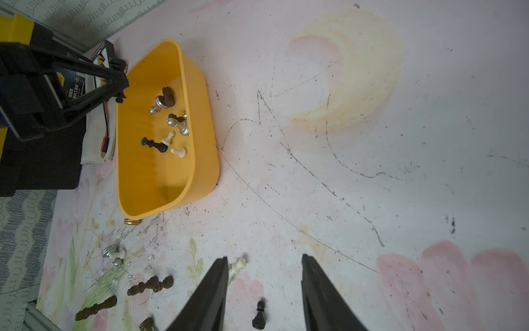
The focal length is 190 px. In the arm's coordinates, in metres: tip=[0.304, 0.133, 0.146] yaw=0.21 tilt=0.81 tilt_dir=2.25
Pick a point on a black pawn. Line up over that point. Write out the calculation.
Black pawn: pixel (256, 321)
Spot straight below the gripper: (312, 235)
Offset right in the picture ~ -0.069 m
Offset up in the picture ~ -0.091 m
Picture right, in the arm's axes = (cos(yaw), sin(yaw)) = (cos(0.21), sin(0.21)) = (0.978, 0.208)
Picture up, in the arm's axes = (-sin(yaw), cos(yaw)) = (-0.208, 0.978)
Move = offset right * picture right + offset up * picture up = -0.069 * (0.978, 0.208) + (-0.091) * (-0.208, 0.978) = (-0.049, -0.103) m
New position = tip + move = (0.304, 0.133) + (-0.049, -0.103) = (0.255, 0.030) m
Length of the move = sqrt((-0.049)**2 + (-0.103)**2) = 0.114 m
Lined up before the move (within 0.02 m)? 0.114 >= 0.02, so no
